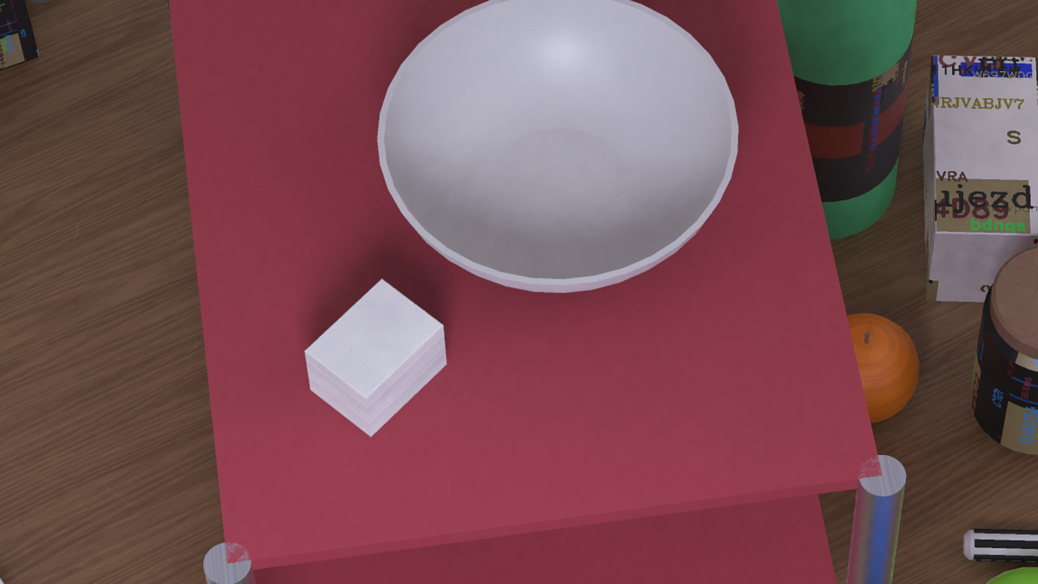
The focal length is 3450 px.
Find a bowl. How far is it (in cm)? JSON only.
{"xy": [558, 141], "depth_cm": 157.1}
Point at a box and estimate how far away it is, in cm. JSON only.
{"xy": [978, 171], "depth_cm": 196.1}
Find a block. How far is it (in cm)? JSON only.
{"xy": [376, 357], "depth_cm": 147.7}
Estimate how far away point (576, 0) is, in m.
1.564
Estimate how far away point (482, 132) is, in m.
1.572
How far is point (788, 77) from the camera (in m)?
1.591
